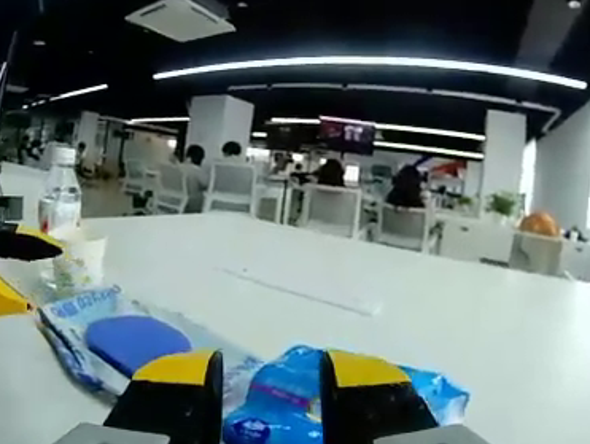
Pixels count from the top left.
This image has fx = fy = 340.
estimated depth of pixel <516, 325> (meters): 0.45
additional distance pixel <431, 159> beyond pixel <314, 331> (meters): 4.44
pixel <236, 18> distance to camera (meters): 3.32
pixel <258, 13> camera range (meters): 3.21
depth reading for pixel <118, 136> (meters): 4.57
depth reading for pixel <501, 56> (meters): 3.14
